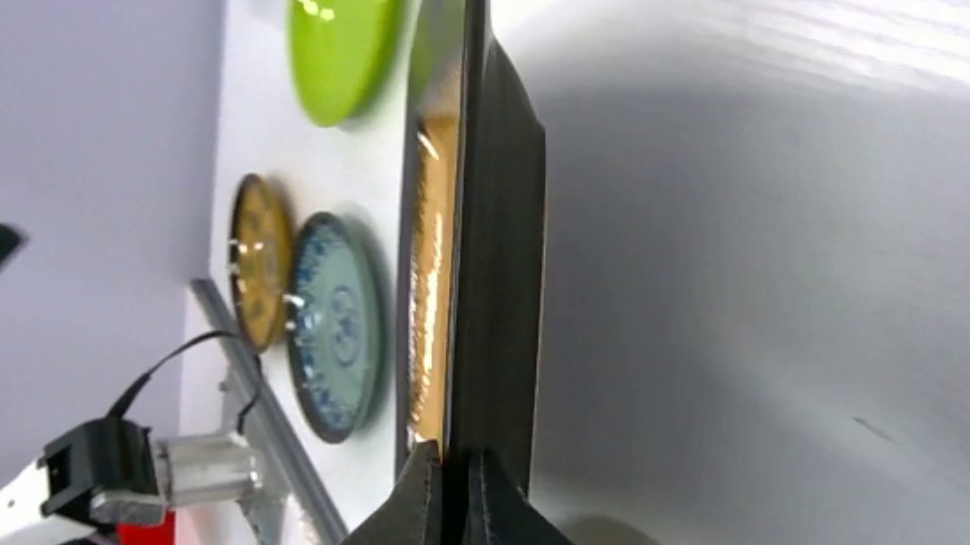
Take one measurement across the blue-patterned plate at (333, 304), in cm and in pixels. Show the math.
True span ≈ 14.4 cm
Edges: (335, 217), (335, 441)
Apparent span = 441 - 217 = 224 px
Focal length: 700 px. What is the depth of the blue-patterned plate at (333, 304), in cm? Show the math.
Distance from the camera = focal length · true span / apparent span = 700 · 14.4 / 224 = 45.0 cm
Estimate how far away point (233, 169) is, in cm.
67.7
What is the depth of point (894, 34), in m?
0.17
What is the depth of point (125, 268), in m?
0.79
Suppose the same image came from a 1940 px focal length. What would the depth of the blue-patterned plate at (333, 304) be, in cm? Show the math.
Distance from the camera = focal length · true span / apparent span = 1940 · 14.4 / 224 = 124.7 cm
